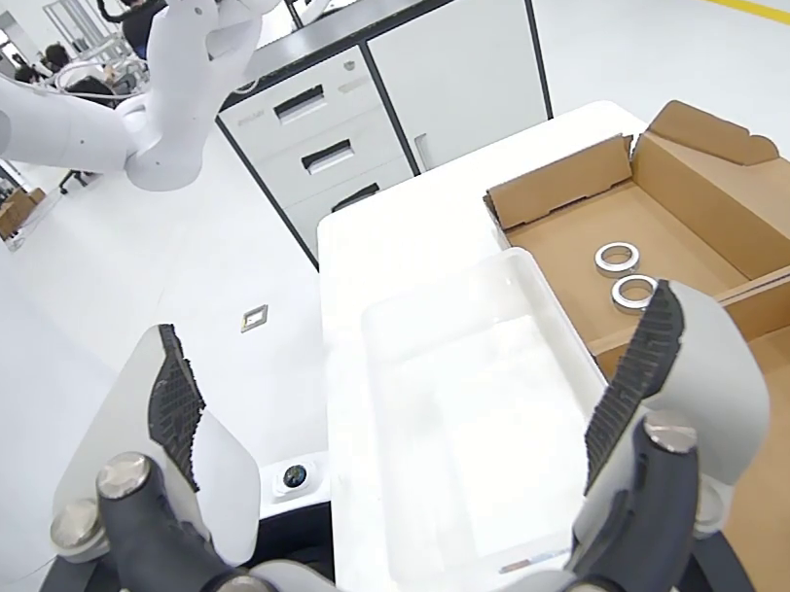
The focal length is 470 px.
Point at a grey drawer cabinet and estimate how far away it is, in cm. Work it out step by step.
Location: (366, 115)
Endpoints: (254, 175), (531, 5)
Span in pixels = sqrt((531 - 254)^2 + (175 - 5)^2) = 325 px
Actual span: about 74.0 cm
Depth = focal length * actual span / span in pixels = 470 * 74.0 / 325 = 107.0 cm
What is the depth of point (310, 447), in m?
1.38
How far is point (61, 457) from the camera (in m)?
0.39
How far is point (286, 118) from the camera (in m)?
1.06
